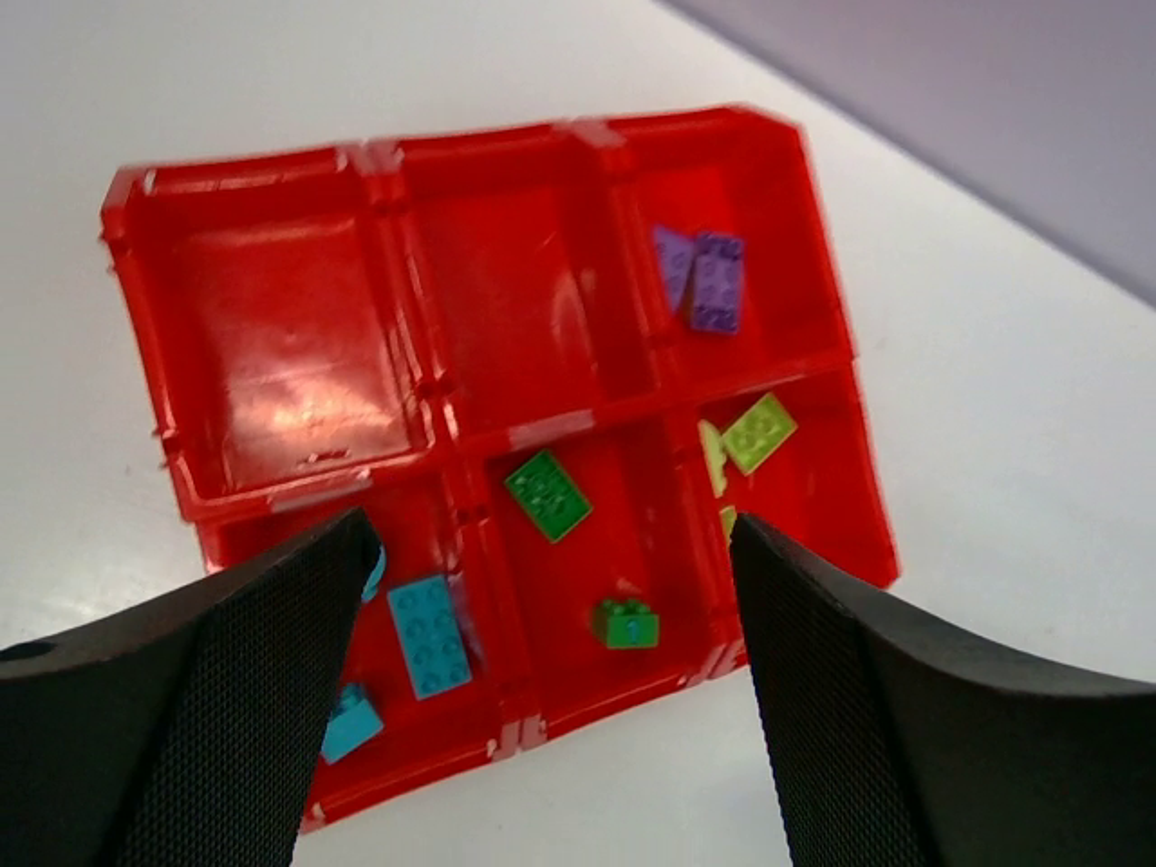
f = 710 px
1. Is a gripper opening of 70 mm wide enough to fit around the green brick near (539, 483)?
Yes.
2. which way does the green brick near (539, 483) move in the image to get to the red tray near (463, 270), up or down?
Up.
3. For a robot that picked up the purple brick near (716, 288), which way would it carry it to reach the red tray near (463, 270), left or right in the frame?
Left.
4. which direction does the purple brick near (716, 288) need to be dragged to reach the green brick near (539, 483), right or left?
Left.
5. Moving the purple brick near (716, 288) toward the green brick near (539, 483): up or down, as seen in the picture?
Down.
